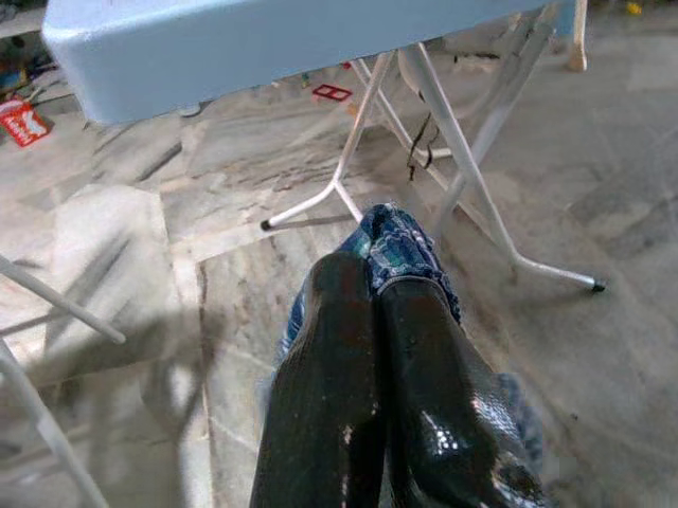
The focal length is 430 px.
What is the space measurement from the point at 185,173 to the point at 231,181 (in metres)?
0.17

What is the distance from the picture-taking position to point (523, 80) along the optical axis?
22.68 inches

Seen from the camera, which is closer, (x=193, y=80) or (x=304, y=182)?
(x=193, y=80)

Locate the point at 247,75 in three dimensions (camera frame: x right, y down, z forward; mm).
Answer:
(-46, -85, 204)

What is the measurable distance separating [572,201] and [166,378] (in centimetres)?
105.3

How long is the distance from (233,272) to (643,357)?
0.89 metres

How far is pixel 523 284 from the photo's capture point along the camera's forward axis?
95.0 cm

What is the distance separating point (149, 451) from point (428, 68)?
0.80 meters

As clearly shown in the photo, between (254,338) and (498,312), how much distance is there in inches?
20.61

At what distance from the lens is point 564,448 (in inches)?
29.08

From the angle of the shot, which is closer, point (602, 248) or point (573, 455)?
point (573, 455)

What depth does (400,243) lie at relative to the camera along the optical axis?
89mm

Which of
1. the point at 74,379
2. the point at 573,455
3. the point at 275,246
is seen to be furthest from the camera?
the point at 275,246

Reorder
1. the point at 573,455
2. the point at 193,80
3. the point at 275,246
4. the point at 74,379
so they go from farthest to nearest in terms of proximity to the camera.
the point at 275,246 → the point at 74,379 → the point at 573,455 → the point at 193,80

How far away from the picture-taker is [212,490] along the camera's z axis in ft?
2.45

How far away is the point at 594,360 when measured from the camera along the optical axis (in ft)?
2.72

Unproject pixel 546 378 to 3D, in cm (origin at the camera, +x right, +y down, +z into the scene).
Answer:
(38.3, 23.6, 81.6)

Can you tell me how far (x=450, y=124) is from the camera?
541mm

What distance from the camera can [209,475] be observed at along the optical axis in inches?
30.06

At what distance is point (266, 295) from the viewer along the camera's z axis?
1003 millimetres

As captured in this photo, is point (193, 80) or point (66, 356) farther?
point (66, 356)

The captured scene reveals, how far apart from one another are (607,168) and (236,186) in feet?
3.43

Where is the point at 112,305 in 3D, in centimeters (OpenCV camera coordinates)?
(-55.8, 12.3, 103.1)
